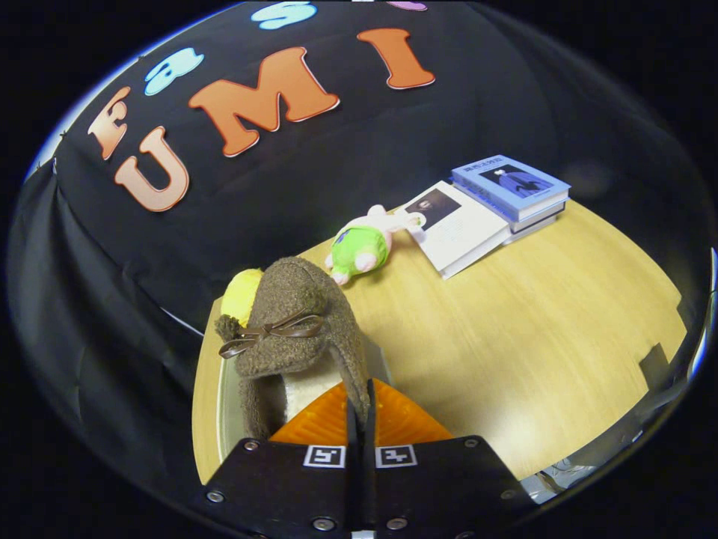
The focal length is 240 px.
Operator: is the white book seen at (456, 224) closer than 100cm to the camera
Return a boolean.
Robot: true
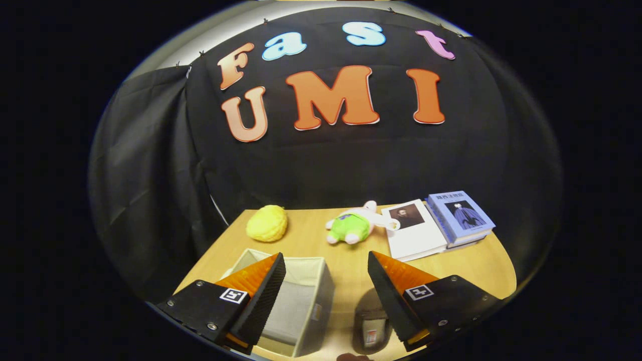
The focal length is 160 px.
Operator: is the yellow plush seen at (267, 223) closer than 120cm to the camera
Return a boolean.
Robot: true
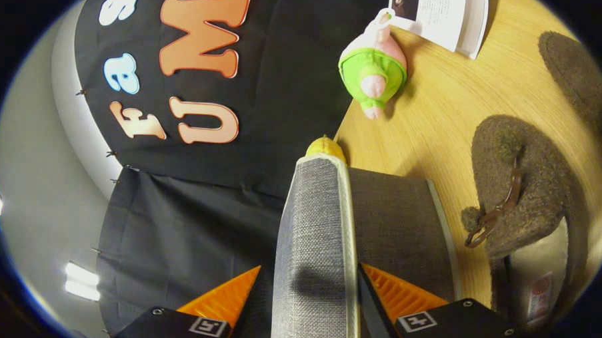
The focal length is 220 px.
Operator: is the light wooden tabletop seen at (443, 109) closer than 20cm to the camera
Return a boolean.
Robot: false
